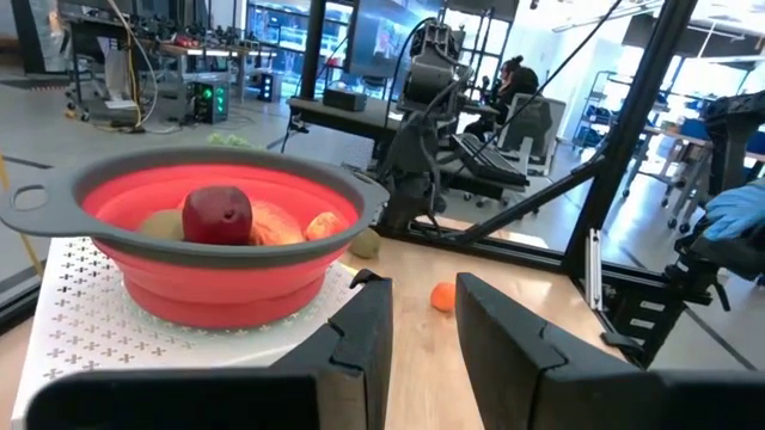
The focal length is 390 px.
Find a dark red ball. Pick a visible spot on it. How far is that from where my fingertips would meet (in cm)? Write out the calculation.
Where the fingertips would meet: at (421, 286), depth ≈ 11.0 cm
Dark red ball: at (218, 215), depth ≈ 24.2 cm
Ahead = object depth - fingertip depth = 24.2 - 11.0 = 13.2 cm
Right of the fingertips ≈ -11.5 cm
Down from the fingertips ≈ -2.1 cm
Straight-line distance = √(ahead² + right² + down²) = √(13.2² + (-11.5)² + (-2.1)²) = 17.6 cm
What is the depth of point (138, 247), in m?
0.188
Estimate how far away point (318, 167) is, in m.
0.356
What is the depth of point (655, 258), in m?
3.389
